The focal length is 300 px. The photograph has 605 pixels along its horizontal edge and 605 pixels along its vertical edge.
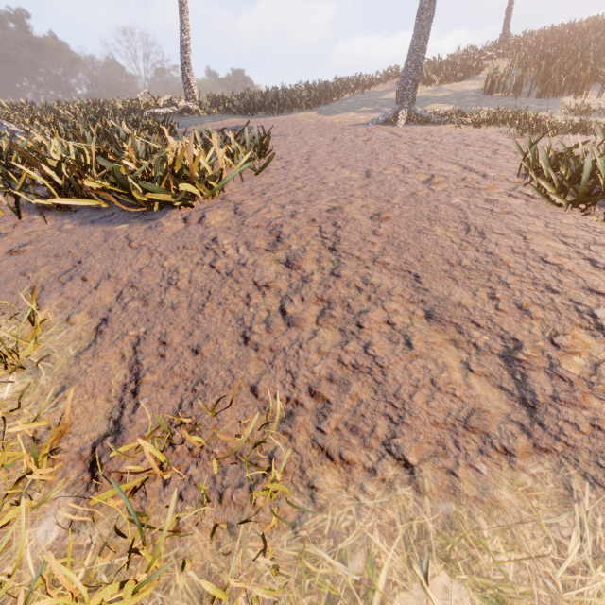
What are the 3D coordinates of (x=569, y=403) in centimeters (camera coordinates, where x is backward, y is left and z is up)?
(-205, -181, -68)

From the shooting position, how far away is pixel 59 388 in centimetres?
254

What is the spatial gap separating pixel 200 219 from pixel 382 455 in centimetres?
396

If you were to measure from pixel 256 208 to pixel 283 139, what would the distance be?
7525mm

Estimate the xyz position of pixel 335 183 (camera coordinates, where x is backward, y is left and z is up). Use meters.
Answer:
(-5.66, -0.61, 2.22)

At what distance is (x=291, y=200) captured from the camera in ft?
16.1

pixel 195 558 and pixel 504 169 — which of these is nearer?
pixel 195 558

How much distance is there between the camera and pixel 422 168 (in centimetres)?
633

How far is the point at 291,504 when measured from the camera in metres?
1.60

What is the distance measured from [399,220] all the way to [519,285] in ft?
5.58

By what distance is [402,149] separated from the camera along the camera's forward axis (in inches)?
318

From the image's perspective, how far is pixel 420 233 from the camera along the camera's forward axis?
381 cm

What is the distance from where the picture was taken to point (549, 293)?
2.80 meters

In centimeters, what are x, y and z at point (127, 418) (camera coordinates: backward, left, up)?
(-229, 133, -88)

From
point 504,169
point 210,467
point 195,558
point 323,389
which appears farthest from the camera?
point 504,169

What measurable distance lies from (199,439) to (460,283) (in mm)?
2727

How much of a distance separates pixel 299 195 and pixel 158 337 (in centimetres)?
338

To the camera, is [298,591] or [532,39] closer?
[298,591]

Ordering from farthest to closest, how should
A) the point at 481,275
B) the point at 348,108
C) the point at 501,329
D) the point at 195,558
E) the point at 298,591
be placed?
1. the point at 348,108
2. the point at 481,275
3. the point at 501,329
4. the point at 195,558
5. the point at 298,591

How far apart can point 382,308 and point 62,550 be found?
2.76 metres

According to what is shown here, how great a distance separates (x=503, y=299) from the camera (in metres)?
2.82

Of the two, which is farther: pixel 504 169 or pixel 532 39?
pixel 532 39

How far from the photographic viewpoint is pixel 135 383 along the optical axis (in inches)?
99.9
